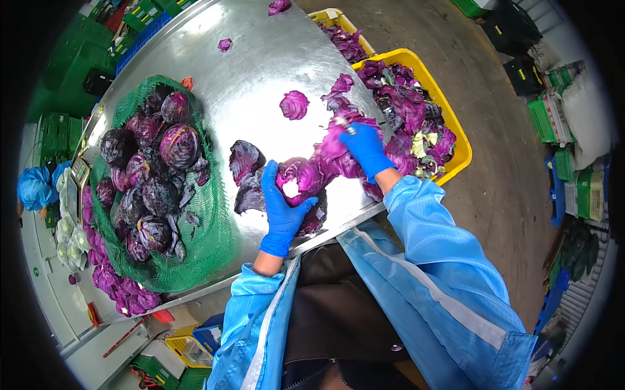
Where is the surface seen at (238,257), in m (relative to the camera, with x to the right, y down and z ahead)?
(-0.234, 0.183, 0.528)

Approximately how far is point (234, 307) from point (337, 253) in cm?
22.9

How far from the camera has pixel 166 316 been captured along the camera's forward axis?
1.343 metres

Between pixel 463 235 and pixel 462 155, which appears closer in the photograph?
pixel 463 235

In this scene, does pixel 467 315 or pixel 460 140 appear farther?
pixel 460 140

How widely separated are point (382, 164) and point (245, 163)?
344mm

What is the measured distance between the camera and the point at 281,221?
1.253ft

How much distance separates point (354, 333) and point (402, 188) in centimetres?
24.7

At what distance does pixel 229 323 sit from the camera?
0.284 meters

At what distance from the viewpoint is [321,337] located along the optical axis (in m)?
0.173

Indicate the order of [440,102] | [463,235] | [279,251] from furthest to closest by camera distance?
[440,102] > [279,251] > [463,235]

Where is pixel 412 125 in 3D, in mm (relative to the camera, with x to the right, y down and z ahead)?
(345, -256, 657)

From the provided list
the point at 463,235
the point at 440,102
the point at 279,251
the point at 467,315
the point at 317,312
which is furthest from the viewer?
the point at 440,102

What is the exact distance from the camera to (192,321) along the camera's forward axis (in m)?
1.415

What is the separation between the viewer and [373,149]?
0.376m

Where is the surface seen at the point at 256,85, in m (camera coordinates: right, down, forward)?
(-0.181, -0.310, 0.490)

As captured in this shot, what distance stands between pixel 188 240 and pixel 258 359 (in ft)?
1.577

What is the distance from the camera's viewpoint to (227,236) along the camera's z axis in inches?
18.50

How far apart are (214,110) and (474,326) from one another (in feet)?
2.335

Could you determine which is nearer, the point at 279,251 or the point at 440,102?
the point at 279,251

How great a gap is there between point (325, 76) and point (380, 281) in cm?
50.8

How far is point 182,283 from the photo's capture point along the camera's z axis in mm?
446

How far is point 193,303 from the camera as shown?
4.515 feet
